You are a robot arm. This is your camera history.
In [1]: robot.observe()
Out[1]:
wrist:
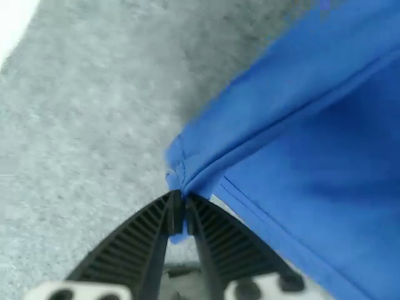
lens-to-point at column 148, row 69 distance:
23 cm
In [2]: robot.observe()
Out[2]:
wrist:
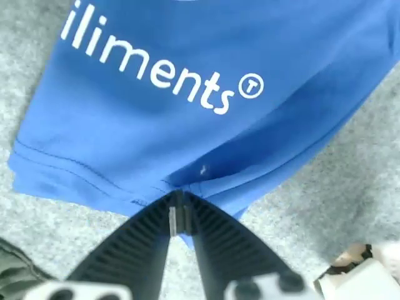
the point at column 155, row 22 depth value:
13 cm
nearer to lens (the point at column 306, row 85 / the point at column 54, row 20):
The point at column 54, row 20
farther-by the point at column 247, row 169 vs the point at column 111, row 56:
3 cm
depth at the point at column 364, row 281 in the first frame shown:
19 cm
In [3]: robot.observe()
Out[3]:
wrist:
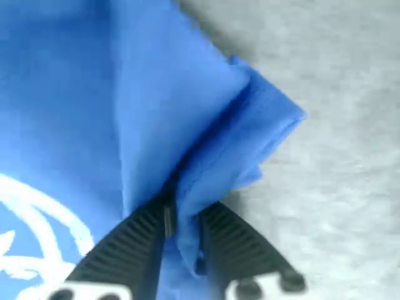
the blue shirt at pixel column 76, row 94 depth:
11 cm
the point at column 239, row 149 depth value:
11 cm
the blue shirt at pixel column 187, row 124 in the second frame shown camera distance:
16 cm
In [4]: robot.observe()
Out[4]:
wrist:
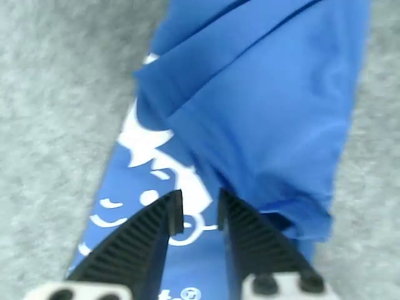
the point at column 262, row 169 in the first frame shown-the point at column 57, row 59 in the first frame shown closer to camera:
The point at column 262, row 169 in the first frame shown
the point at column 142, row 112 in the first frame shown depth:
23 cm
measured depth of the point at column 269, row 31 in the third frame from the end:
14 cm
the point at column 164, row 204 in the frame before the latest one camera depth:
12 cm
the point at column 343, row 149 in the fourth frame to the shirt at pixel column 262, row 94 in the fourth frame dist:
6 cm
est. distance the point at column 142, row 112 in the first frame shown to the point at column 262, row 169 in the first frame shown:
11 cm
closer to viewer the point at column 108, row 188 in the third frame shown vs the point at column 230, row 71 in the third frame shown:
The point at column 230, row 71 in the third frame shown
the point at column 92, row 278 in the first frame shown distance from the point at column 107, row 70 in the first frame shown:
20 cm
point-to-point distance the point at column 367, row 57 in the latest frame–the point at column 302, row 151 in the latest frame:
6 cm
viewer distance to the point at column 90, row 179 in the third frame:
13 cm
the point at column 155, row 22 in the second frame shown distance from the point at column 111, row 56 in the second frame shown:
3 cm
